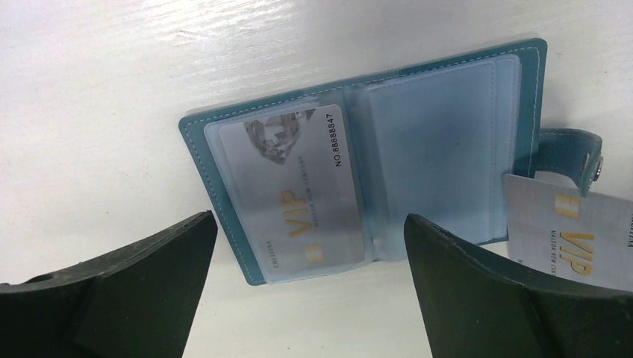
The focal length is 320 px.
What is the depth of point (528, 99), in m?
0.139
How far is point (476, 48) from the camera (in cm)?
13.5
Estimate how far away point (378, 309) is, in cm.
21.2
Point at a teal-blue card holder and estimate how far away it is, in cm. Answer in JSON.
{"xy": [195, 146], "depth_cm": 15.9}
